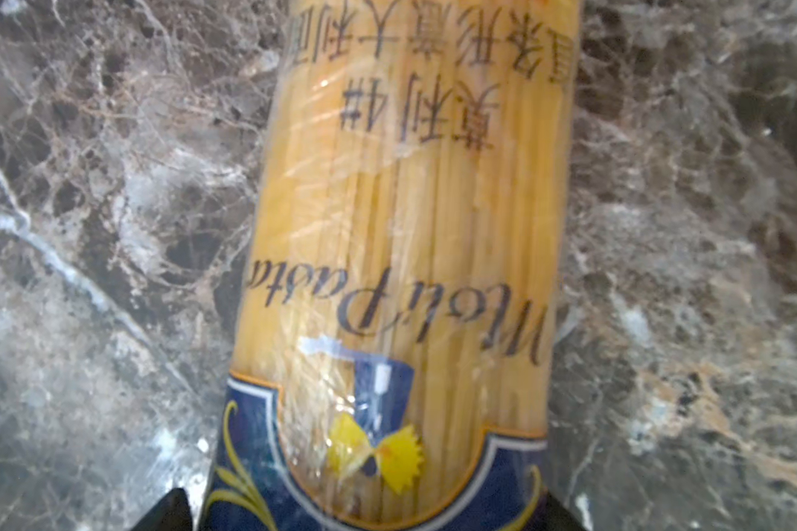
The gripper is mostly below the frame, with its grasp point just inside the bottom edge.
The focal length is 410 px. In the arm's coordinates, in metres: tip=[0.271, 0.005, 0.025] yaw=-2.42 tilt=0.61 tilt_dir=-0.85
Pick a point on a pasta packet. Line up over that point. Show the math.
Pasta packet: pixel (374, 496)
Spot straight below the gripper: (354, 507)
Gap right in the picture ≈ 0.003 m
Gap up in the picture ≈ 0.014 m
Picture right, in the arm's axes = (cos(yaw), sin(yaw)) = (cos(-2.42), sin(-2.42)) = (-0.751, -0.661)
Picture up, in the arm's axes = (-sin(yaw), cos(yaw)) = (0.661, -0.751)
Move = gap right · picture right + gap up · picture up = 0.003 · (-0.751, -0.661) + 0.014 · (0.661, -0.751) = (0.007, -0.012) m
New position = tip + move = (0.271, 0.005) + (0.007, -0.012) = (0.278, -0.007) m
Distance to move = √(0.007² + (-0.012)²) = 0.014 m
Already lined up (within 0.02 m)? 0.014 < 0.02, so yes
